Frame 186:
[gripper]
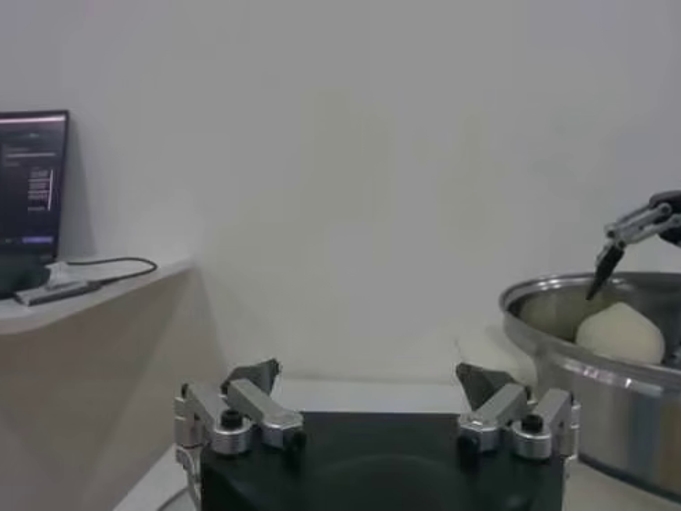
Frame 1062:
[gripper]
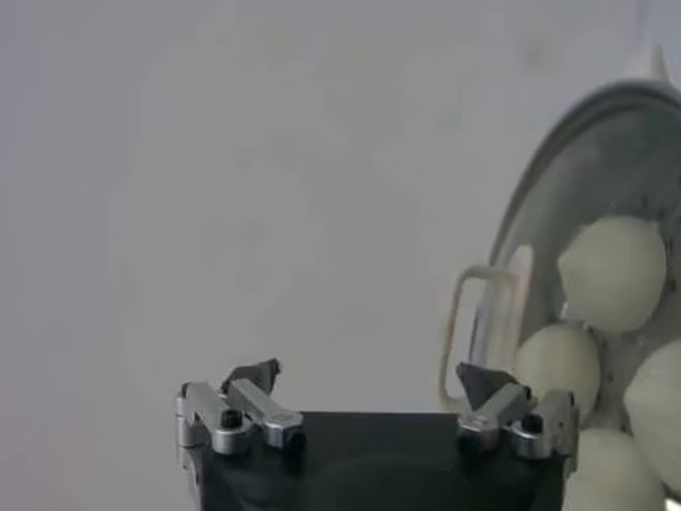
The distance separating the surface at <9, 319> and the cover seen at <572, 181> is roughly 71.7 cm.
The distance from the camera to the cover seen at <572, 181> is 32.1 cm.
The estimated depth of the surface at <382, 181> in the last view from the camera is 61.1 cm.
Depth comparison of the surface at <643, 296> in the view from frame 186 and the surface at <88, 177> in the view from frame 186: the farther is the surface at <88, 177> in the view from frame 186.
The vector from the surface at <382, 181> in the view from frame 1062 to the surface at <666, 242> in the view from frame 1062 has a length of 37.6 cm.
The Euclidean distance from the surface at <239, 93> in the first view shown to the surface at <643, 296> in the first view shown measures 62.5 cm.
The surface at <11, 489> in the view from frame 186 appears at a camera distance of 92.3 cm.
